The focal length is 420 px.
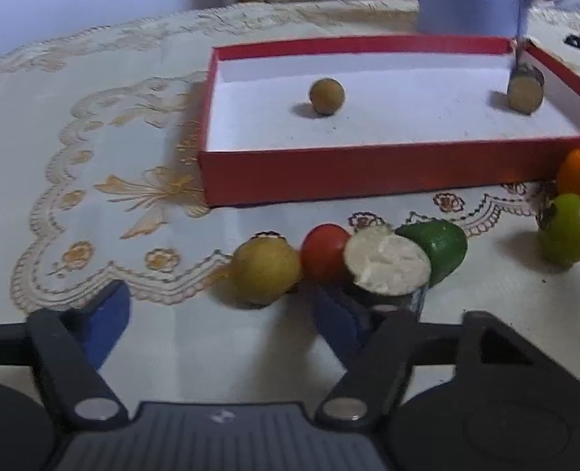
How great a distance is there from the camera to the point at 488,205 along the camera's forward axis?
0.736 ft

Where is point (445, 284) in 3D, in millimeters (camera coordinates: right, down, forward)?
(71, 24, 184)

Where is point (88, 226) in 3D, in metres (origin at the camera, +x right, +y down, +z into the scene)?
(-0.110, -0.003, 0.214)

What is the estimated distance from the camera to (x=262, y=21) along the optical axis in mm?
529

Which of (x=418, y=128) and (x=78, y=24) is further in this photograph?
(x=78, y=24)

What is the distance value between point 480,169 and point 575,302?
3.71 inches

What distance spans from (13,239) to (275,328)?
0.525ft

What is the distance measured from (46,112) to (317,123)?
25.2cm

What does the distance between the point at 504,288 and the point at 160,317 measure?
0.155 meters

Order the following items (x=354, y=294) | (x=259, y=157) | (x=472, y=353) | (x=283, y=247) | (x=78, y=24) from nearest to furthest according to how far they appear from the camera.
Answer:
1. (x=472, y=353)
2. (x=354, y=294)
3. (x=283, y=247)
4. (x=259, y=157)
5. (x=78, y=24)

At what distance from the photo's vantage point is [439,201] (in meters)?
0.227

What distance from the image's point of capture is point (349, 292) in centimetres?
15.5

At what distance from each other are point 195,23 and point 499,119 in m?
0.438

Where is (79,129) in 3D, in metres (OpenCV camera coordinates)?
(-0.170, -0.084, 0.305)

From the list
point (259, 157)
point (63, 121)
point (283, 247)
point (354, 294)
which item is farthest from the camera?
point (63, 121)

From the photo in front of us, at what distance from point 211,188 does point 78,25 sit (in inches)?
32.11

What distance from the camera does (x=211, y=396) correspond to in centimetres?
14.6

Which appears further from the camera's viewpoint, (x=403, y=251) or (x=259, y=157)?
(x=259, y=157)

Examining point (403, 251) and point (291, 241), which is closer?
point (403, 251)

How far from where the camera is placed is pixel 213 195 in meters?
0.220

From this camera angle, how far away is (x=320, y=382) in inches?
5.93

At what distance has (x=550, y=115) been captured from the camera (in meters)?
0.305

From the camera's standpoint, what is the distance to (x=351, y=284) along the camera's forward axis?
0.504 feet
